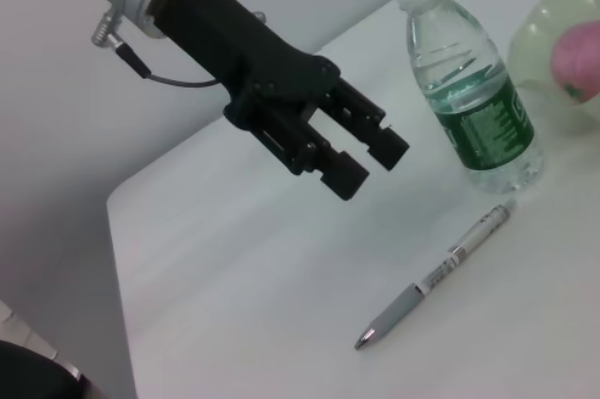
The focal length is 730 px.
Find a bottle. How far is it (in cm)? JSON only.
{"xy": [469, 94], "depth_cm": 50.2}
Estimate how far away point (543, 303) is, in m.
0.447
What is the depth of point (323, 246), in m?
0.601
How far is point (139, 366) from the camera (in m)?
0.582
